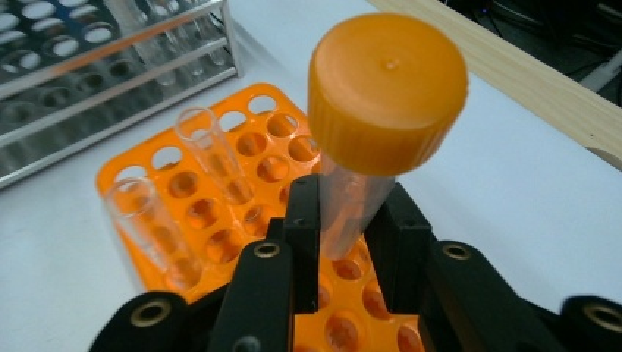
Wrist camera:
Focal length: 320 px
Need depth of point x=496, y=57 from the camera. Use meters. Approx. 0.335 meters.
Need depth of point x=189, y=235 from the camera. Use meters. Approx. 0.163 meters.
Need depth of point x=52, y=166 from the camera. Use meters. Approx. 0.242 meters.
Need depth of point x=60, y=295 from the camera. Use meters. Approx. 0.195 meters.
Need depth of point x=562, y=46 from the camera. Use meters. Approx. 1.362 meters.
Need depth of point x=216, y=267 from the camera. Use meters. Approx. 0.155 meters.
Find the distance between point x=31, y=333 and the camera. Use meters. Approx. 0.184 meters.
